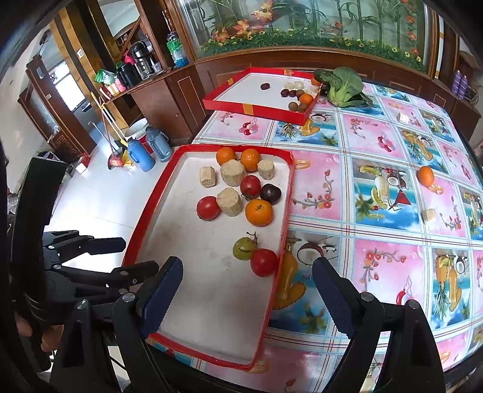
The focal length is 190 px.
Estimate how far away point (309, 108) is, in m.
0.34
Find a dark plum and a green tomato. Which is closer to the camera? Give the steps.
Dark plum: pixel (270, 193), depth ≈ 24.7 cm
Green tomato: pixel (244, 248), depth ≈ 21.4 cm
Depths: 21.4 < 24.7
Answer: green tomato
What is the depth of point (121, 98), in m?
1.35
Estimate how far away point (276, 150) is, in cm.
27.9
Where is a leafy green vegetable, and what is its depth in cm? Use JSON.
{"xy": [344, 86], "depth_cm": 31.6}
